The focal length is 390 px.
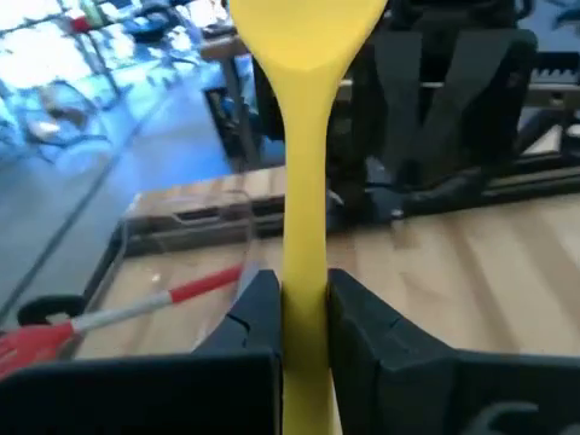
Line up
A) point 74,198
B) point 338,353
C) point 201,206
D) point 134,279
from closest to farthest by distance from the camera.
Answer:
point 338,353
point 134,279
point 201,206
point 74,198

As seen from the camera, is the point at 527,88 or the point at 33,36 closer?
the point at 527,88

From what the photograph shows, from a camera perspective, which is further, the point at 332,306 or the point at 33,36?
the point at 33,36

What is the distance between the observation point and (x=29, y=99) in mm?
3346

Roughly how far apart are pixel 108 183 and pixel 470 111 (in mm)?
2984

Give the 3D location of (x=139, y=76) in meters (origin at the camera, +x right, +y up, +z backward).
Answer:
(-1.695, 1.583, -4.319)

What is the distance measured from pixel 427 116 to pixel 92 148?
3.769 meters

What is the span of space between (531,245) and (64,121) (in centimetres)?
383.0

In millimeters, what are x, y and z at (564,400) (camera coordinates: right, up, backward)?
(25, -17, -37)

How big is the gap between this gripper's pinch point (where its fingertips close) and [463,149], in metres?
0.091

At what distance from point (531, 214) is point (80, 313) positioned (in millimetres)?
579

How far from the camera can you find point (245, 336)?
67 millimetres

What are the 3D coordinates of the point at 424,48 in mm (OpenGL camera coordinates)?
(59, 74, -175)

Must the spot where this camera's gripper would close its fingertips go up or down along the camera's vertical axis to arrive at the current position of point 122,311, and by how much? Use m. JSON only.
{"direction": "down", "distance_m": 0.078}

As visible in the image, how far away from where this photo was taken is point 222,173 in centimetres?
249.2

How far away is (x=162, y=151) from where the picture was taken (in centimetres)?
297.5

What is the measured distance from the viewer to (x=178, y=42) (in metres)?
4.152

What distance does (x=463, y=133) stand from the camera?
151 mm

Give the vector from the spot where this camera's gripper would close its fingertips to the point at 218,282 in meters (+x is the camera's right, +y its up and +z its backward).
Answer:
(-0.092, -0.058, -0.360)

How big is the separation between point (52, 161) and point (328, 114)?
391.9 centimetres

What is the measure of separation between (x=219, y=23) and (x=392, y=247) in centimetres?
166.4

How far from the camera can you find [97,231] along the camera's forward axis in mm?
2290

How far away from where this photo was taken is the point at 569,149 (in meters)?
0.195

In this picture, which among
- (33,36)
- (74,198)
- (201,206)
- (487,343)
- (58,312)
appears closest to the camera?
(487,343)

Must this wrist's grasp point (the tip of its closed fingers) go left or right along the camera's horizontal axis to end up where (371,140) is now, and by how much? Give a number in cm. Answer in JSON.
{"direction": "right", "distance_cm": 3.4}

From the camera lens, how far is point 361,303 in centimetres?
8.3

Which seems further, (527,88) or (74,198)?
(74,198)
